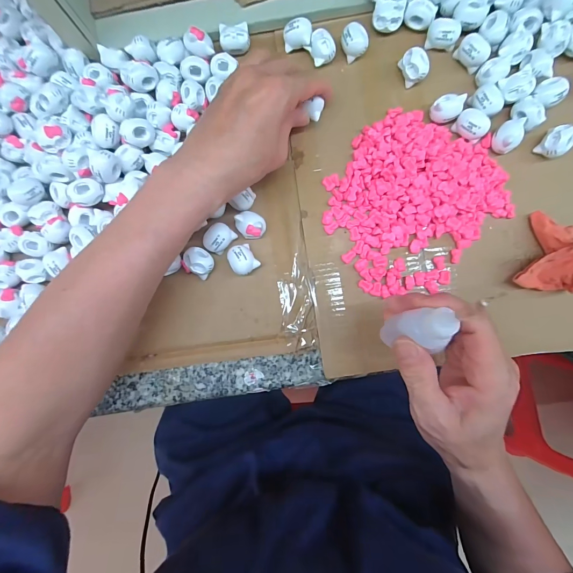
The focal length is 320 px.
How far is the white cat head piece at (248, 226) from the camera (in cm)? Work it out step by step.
Opposite edges: (235, 225), (266, 225)
Physical span ≈ 2.7 cm
Span in the image = 266 − 235 = 31 px
Distance from the camera = focal length × physical span / span in the image = 320 × 2.7 / 31 = 27.9 cm
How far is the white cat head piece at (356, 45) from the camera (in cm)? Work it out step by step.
Opposite edges: (352, 21), (351, 63)
Physical span ≈ 3.6 cm
Span in the image = √((352 − 351)² + (63 − 21)²) = 42 px
Distance from the camera = focal length × physical span / span in the image = 320 × 3.6 / 42 = 27.4 cm
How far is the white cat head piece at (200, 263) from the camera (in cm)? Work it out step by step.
Opposite edges: (183, 254), (213, 269)
Physical span ≈ 2.8 cm
Span in the image = √((213 − 183)² + (269 − 254)²) = 34 px
Distance from the camera = focal length × physical span / span in the image = 320 × 2.8 / 34 = 26.4 cm
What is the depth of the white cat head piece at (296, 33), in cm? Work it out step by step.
Opposite edges: (297, 17), (297, 50)
Physical span ≈ 2.9 cm
Span in the image = 50 − 17 = 33 px
Distance from the camera = focal length × physical span / span in the image = 320 × 2.9 / 33 = 28.1 cm
